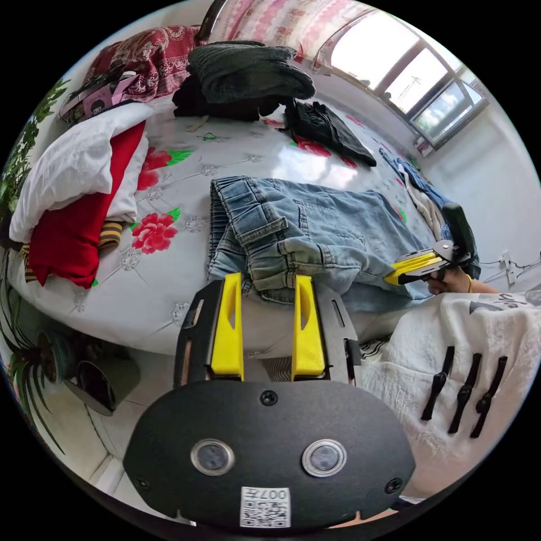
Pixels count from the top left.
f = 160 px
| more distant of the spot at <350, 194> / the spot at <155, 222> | the spot at <350, 194> |
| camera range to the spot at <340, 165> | 38.0 cm |
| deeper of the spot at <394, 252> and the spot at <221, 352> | the spot at <394, 252> |
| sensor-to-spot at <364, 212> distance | 29.3 cm |
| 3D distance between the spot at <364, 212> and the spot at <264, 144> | 28.2 cm |
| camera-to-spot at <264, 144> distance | 30.6 cm |
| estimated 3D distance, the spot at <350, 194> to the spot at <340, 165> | 15.9 cm |
